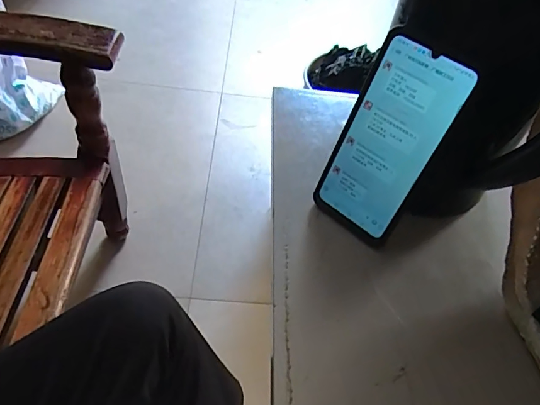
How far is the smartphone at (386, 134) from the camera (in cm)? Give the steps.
Edges: (444, 55), (351, 222)
Real size parallel to the image plane ≈ 15.5 cm
Size in the image = sqrt((444 - 351)^2 + (222 - 55)^2) = 191 px
Focal length ≈ 430 px
Depth = focal length * real size / size in the image = 430 * 15.5 / 191 = 34.9 cm
